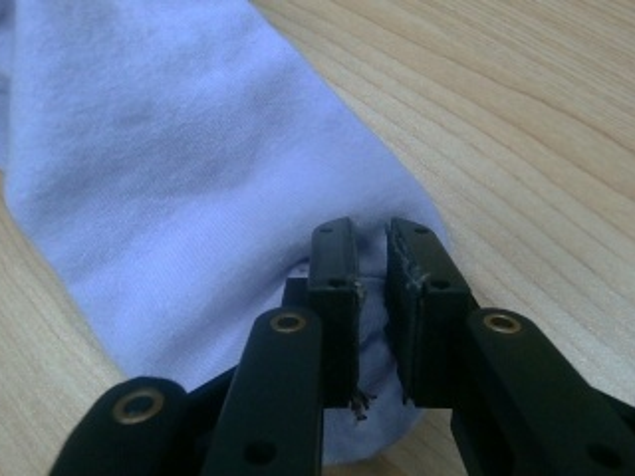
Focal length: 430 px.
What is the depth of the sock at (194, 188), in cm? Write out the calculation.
Actual size ~ 8.7 cm
Edges: (71, 294), (321, 80)
Apparent size = sqrt((321 - 71)**2 + (294 - 80)**2) = 329 px
Distance from the camera = focal length * actual size / apparent size = 430 * 8.7 / 329 = 11.4 cm
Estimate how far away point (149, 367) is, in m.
0.090
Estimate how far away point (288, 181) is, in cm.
10.7
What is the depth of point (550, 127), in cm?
13.4
